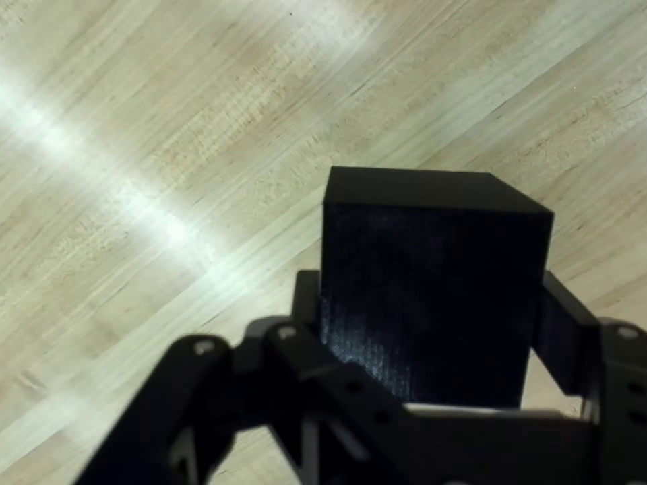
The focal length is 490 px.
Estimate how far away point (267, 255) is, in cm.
32.2
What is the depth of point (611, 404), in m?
0.089
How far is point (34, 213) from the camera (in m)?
0.331
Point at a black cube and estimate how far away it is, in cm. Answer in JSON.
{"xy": [435, 269], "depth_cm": 14.4}
